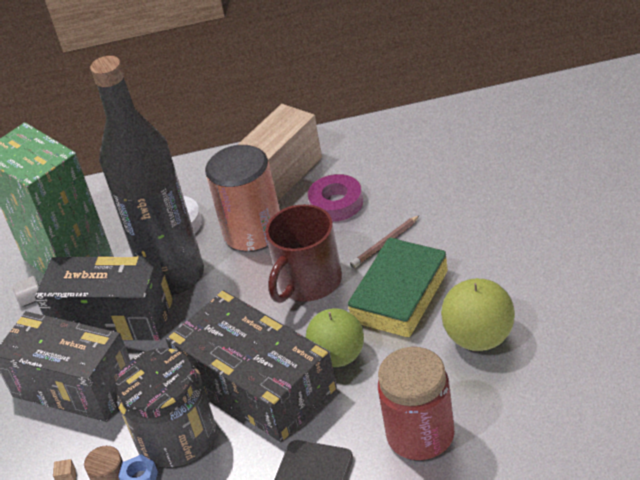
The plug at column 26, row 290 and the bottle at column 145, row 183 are 0.8 ft apart.
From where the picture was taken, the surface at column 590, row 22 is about 9.4 ft away.
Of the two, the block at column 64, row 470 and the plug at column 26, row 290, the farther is the plug.
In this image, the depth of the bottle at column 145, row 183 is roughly 4.2 ft.
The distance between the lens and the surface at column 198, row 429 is 3.9 ft.
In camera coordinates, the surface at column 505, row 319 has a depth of 4.0 ft.
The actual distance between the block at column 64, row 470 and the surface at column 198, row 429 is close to 0.5 ft.
